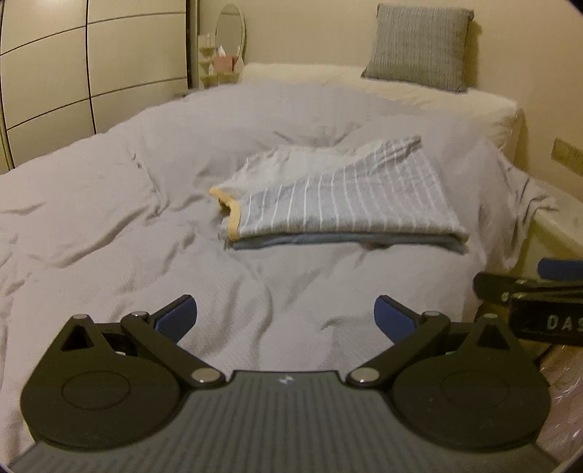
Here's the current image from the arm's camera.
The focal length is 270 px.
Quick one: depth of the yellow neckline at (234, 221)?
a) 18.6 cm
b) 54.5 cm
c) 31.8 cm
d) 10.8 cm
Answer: c) 31.8 cm
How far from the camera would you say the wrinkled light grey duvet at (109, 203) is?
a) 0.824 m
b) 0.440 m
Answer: b) 0.440 m
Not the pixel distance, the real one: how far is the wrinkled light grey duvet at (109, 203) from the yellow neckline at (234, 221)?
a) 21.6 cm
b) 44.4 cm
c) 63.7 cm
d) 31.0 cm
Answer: d) 31.0 cm
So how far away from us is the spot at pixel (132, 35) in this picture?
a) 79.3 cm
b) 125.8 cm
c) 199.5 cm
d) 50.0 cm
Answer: b) 125.8 cm
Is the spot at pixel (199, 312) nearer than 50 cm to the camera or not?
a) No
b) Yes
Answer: b) Yes
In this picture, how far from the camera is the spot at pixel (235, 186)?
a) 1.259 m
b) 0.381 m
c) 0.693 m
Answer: b) 0.381 m
